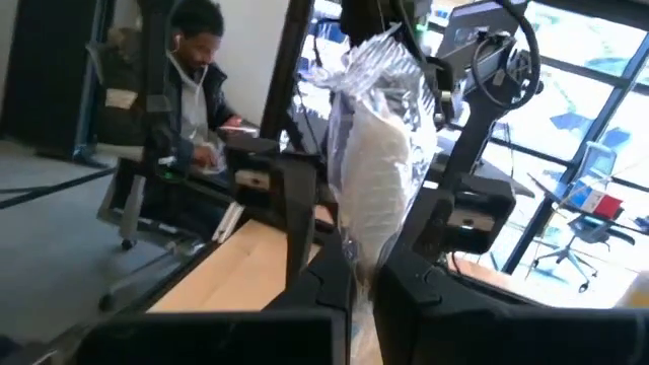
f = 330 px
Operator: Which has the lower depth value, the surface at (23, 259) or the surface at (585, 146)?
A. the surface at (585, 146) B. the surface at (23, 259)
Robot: B
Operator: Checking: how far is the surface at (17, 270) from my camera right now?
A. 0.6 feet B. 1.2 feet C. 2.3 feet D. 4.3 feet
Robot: D
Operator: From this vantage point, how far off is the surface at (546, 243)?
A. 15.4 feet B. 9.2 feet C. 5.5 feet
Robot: B
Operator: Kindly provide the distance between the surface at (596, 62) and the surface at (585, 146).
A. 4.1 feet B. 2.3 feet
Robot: B
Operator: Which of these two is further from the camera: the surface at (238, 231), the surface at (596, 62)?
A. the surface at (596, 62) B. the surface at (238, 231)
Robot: A
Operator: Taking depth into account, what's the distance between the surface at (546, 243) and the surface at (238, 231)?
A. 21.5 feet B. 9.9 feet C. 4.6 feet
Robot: B
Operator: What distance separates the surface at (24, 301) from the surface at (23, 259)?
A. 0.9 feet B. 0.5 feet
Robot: A
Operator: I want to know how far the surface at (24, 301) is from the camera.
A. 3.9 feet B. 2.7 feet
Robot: A
